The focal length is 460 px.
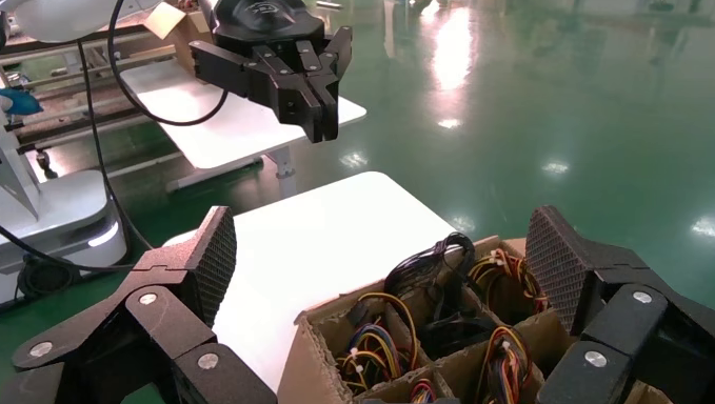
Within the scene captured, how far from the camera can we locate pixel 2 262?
157.9 cm

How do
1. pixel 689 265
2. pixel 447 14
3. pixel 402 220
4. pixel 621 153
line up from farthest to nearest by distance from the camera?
pixel 447 14
pixel 621 153
pixel 689 265
pixel 402 220

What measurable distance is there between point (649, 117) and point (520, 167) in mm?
1072

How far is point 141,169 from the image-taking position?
2518 mm

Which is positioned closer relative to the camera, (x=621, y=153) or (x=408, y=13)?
(x=621, y=153)

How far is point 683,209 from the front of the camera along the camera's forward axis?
79.97 inches

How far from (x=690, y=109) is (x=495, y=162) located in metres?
1.446

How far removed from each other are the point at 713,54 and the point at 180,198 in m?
4.121

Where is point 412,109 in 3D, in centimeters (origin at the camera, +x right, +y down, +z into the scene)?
(35.7, -60.5, 301.2)

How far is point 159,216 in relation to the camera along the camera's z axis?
2150 mm

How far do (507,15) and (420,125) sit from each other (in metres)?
2.814

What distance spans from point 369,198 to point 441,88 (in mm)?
2418

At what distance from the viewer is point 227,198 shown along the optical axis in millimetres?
2249

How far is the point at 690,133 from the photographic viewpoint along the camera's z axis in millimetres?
2597

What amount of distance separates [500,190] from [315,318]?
6.235ft

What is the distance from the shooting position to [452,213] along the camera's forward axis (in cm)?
208.2

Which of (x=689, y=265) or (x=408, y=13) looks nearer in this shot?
(x=689, y=265)

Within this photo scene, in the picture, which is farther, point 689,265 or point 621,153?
point 621,153

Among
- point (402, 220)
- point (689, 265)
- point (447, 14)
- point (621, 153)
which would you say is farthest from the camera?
point (447, 14)

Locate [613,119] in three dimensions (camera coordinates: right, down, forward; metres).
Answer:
(1.552, -0.502, 2.788)

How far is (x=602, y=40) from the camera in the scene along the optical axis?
4.038 m

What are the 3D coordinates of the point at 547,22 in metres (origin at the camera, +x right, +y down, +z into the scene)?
(1.898, -1.801, 4.581)

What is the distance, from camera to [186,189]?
7.680ft
